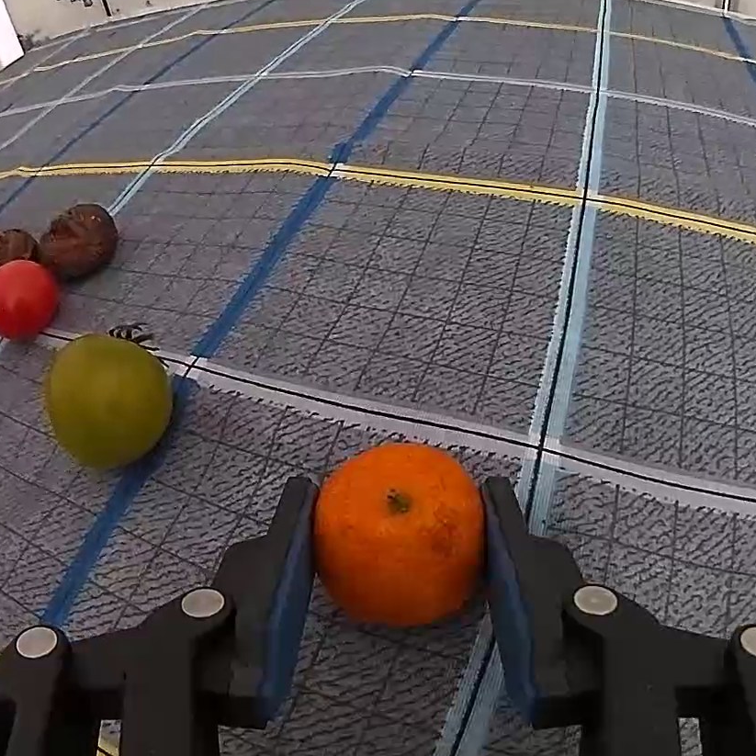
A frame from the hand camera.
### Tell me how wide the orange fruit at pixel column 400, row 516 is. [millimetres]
33 mm

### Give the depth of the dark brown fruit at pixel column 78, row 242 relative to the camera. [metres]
0.194 m

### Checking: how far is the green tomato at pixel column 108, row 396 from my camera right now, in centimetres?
12.7 cm

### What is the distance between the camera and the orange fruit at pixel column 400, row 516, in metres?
0.099 m

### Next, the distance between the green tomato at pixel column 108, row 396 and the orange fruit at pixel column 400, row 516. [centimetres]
7.9 cm

